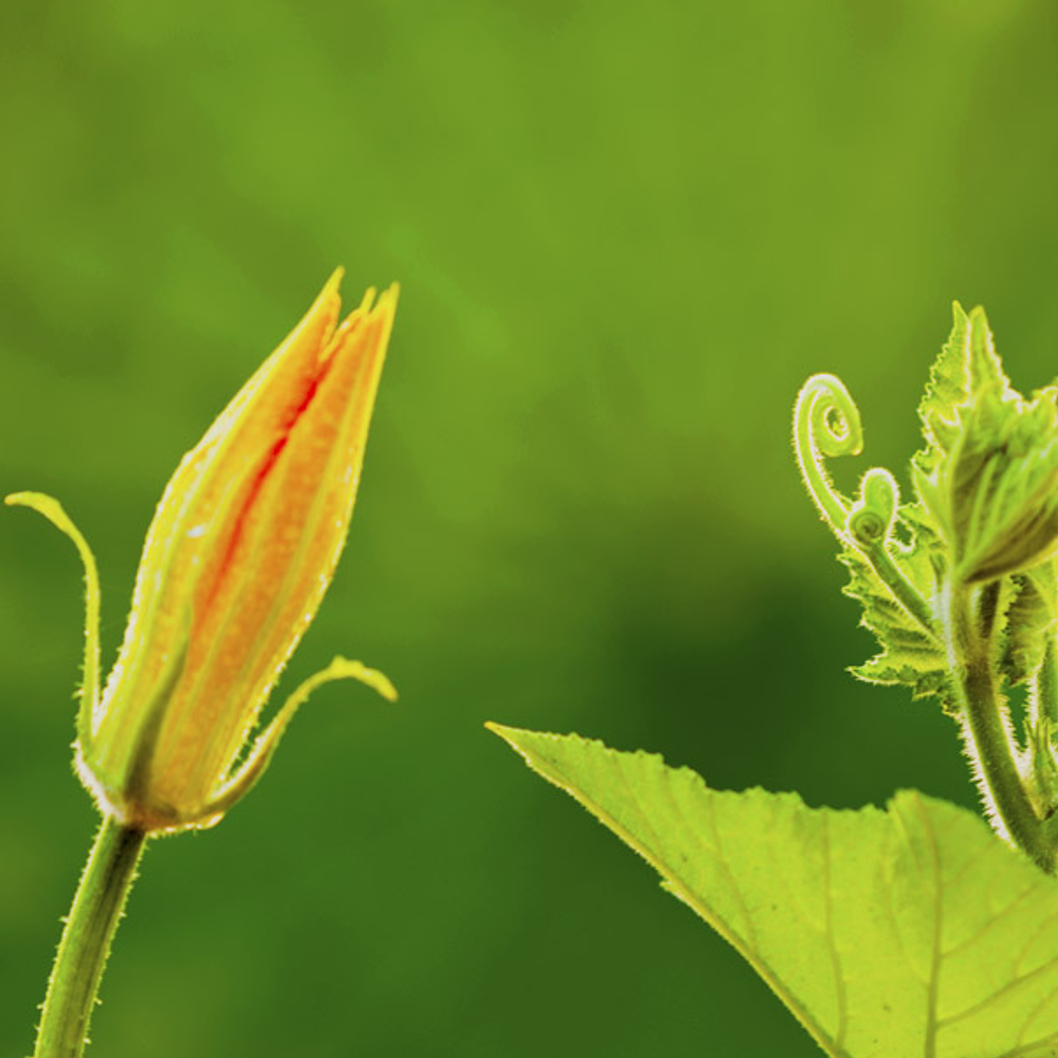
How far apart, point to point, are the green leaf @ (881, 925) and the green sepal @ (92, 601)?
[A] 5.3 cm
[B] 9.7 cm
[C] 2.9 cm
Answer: [B] 9.7 cm
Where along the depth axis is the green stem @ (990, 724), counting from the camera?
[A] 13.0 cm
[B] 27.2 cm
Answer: [B] 27.2 cm
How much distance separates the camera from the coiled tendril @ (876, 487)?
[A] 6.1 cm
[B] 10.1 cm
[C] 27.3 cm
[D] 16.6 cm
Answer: [C] 27.3 cm
